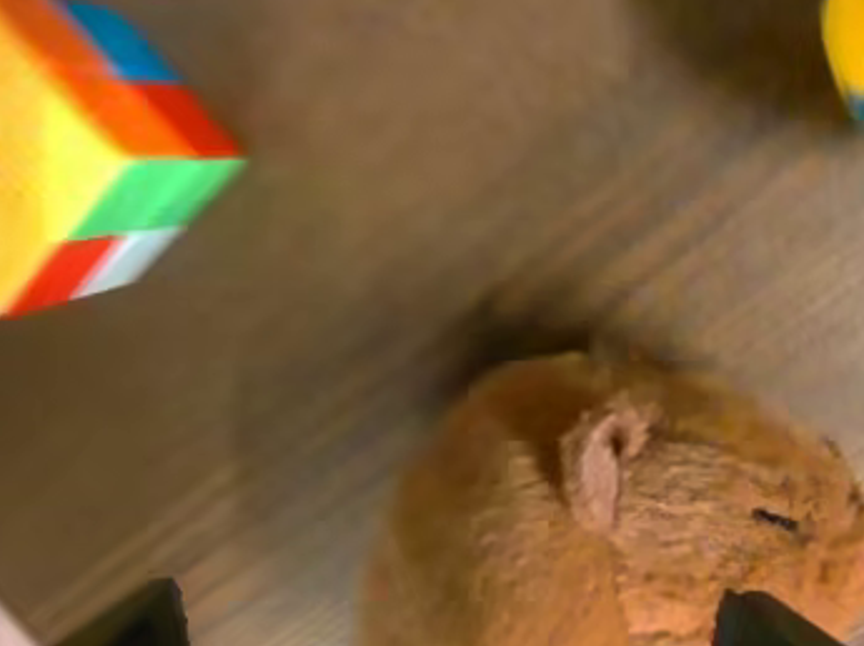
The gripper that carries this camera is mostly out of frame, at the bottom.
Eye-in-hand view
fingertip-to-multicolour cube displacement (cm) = 8.7 left, then 3.7 up, then 9.1 forward
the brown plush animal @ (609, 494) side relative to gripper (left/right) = right
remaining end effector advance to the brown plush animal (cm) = 4.1
